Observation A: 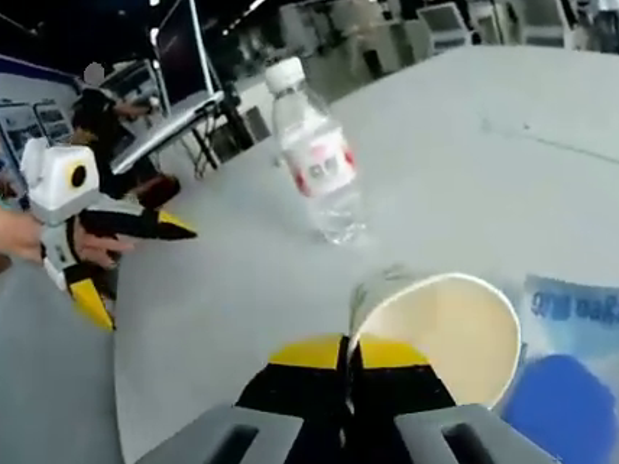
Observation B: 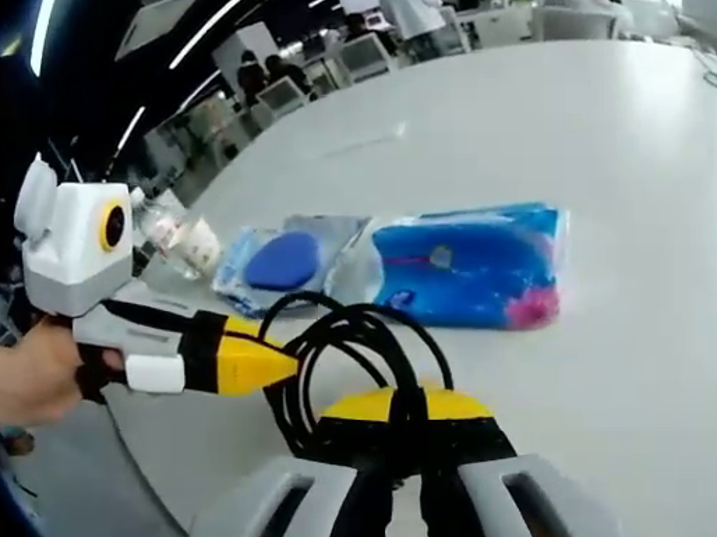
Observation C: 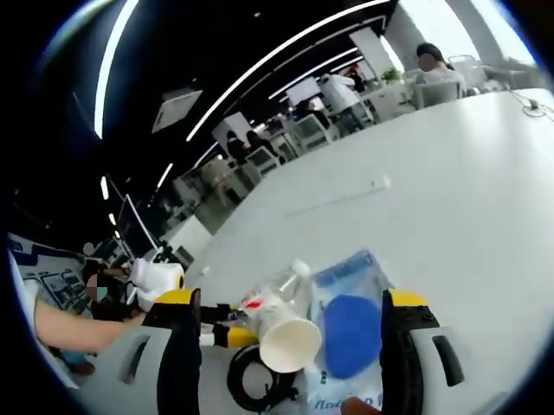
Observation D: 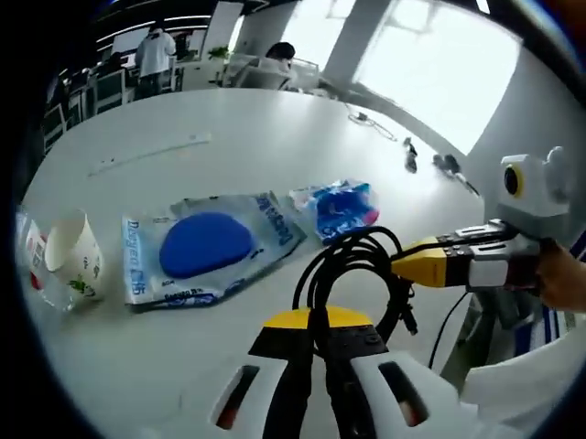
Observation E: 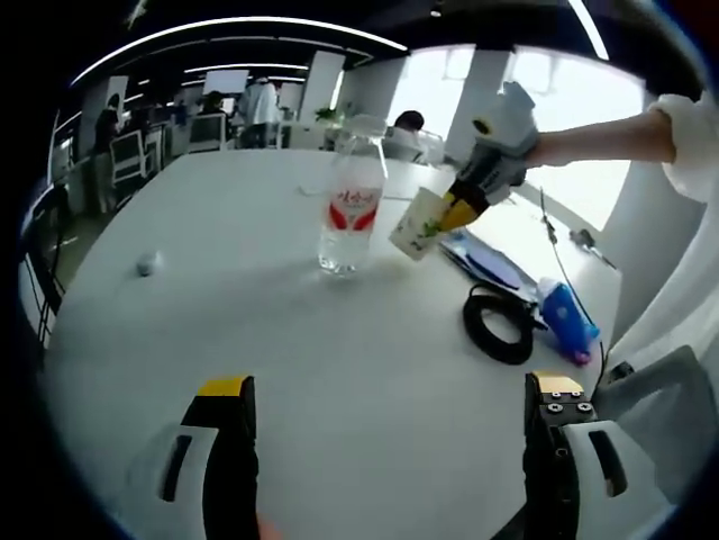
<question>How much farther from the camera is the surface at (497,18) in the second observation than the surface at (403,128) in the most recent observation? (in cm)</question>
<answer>25.9 cm</answer>
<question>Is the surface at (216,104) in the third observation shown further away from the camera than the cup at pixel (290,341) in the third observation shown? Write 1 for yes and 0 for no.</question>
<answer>1</answer>
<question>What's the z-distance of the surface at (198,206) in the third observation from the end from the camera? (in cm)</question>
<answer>474.2 cm</answer>
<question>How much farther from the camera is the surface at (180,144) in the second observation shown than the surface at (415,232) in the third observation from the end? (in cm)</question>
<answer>410.5 cm</answer>
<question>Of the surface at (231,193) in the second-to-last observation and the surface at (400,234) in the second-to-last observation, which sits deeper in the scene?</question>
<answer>the surface at (400,234) in the second-to-last observation</answer>
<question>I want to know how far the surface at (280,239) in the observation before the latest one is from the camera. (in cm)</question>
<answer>22.4 cm</answer>
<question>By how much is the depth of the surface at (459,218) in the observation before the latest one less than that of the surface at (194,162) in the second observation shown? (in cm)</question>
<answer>401.7 cm</answer>
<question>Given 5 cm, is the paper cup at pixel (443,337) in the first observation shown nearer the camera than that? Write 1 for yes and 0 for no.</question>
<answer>0</answer>
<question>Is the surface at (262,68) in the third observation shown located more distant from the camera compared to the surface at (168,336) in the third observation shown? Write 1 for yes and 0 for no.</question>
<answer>1</answer>
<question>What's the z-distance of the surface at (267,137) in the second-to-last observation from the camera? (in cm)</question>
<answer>42.1 cm</answer>
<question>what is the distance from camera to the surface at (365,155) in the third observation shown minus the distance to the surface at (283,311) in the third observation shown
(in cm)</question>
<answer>38.0 cm</answer>
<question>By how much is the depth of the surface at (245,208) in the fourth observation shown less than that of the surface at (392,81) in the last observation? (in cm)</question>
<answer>328.5 cm</answer>
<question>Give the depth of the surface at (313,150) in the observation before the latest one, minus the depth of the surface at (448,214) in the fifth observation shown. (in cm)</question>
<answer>17.2 cm</answer>
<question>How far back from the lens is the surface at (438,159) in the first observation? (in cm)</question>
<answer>35.0 cm</answer>
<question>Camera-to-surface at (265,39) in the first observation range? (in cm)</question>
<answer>416.9 cm</answer>
